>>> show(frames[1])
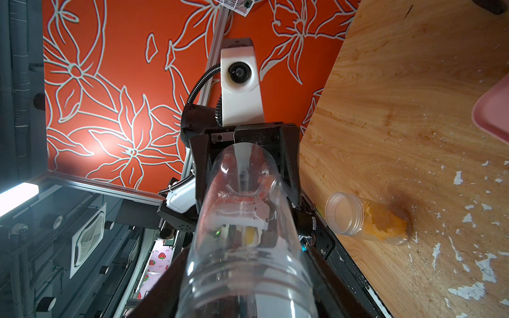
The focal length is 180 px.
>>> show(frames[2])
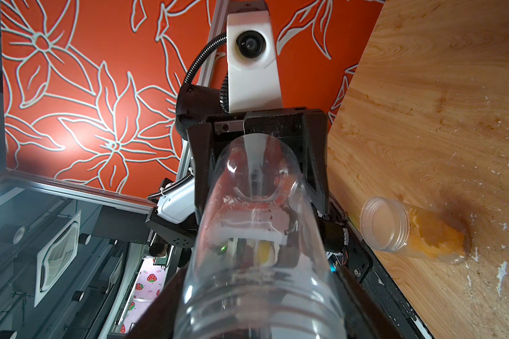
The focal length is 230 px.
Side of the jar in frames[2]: right.
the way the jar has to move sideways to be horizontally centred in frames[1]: left.
